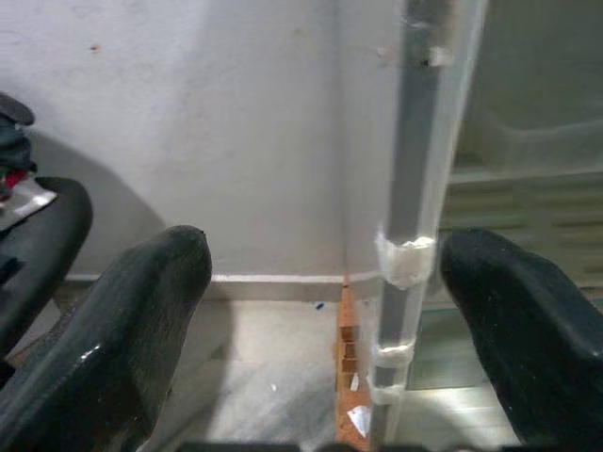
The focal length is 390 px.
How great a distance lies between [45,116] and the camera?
2.361ft

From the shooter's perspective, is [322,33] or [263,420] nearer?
[322,33]

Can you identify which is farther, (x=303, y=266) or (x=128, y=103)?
(x=303, y=266)

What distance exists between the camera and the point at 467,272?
0.294 feet

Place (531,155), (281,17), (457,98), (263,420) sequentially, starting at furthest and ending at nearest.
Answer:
(263,420), (281,17), (531,155), (457,98)

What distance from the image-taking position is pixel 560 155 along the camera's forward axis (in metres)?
0.304

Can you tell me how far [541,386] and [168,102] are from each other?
2.375 feet

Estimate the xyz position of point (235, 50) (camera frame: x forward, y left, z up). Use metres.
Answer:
(0.611, 0.107, 0.282)

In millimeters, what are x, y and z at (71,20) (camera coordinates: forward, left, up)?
(599, 363, 325)

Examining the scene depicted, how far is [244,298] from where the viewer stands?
1.044 metres

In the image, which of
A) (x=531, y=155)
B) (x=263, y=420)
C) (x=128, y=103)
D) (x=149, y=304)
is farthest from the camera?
(x=263, y=420)

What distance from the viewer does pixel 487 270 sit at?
0.081 m

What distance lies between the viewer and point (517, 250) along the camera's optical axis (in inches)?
3.12

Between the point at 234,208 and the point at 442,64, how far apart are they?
0.710 m

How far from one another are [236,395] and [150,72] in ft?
2.262

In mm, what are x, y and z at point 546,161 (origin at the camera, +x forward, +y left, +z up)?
(308, -198, 53)

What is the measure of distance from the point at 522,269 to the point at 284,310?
97.5 cm

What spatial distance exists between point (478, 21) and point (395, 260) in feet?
0.461

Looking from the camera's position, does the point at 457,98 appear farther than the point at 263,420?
No

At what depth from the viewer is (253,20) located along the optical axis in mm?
577

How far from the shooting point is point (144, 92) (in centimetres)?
67.5

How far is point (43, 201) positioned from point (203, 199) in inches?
11.51

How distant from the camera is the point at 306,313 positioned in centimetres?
100.8
